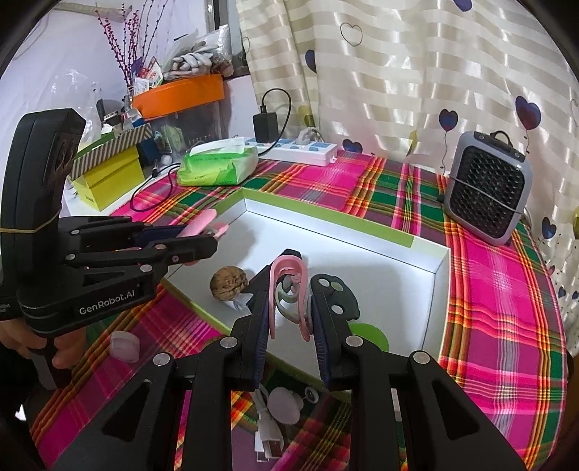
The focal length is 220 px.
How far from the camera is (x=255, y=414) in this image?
11.4 cm

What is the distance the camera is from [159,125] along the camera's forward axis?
0.455 m

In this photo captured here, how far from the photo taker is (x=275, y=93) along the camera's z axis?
1.428ft

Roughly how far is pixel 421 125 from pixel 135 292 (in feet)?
1.545

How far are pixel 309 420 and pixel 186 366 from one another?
0.318 feet

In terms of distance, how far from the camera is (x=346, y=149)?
0.462 meters

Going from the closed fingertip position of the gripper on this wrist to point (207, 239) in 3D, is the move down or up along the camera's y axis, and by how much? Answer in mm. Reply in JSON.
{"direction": "up", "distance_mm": 39}

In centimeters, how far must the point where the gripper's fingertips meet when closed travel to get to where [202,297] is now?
10.1

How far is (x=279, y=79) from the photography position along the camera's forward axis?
40.3cm

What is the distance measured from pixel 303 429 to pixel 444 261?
178mm

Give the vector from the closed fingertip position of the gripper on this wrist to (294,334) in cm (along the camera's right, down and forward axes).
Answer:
(0.4, 3.3, 3.0)

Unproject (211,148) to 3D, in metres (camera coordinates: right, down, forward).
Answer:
(-0.136, -0.167, 0.350)

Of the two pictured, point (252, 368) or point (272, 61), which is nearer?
point (252, 368)

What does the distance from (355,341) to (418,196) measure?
0.310 m

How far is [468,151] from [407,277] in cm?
18.3

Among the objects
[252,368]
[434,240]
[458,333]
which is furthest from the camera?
[434,240]

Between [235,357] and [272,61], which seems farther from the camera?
[272,61]

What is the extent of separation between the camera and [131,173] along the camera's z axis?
406mm

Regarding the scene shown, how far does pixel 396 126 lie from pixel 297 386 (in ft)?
1.490

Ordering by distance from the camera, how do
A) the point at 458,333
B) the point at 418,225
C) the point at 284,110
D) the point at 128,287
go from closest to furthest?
the point at 128,287 < the point at 458,333 < the point at 418,225 < the point at 284,110

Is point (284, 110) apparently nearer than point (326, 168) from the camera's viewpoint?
No

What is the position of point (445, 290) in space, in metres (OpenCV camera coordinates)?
(0.123, 0.037, 0.139)

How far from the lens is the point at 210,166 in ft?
1.149

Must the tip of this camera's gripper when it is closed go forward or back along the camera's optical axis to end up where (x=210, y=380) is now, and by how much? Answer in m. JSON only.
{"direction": "back", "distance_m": 0.074}

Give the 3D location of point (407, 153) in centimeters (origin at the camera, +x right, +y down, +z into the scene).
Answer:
(24.7, -18.6, 38.9)

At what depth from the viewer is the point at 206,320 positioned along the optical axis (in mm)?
154

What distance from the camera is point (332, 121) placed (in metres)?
0.427
